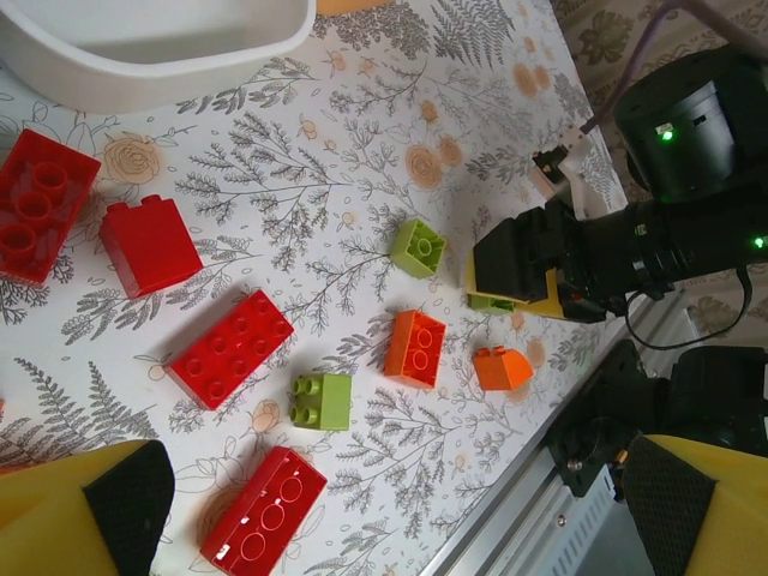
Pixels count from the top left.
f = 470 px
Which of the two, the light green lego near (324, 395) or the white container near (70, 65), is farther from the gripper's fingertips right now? white container
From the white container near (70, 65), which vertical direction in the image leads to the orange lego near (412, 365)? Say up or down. down
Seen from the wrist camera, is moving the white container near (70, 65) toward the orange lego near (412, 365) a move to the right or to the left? right
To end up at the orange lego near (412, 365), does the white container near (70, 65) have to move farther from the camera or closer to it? farther
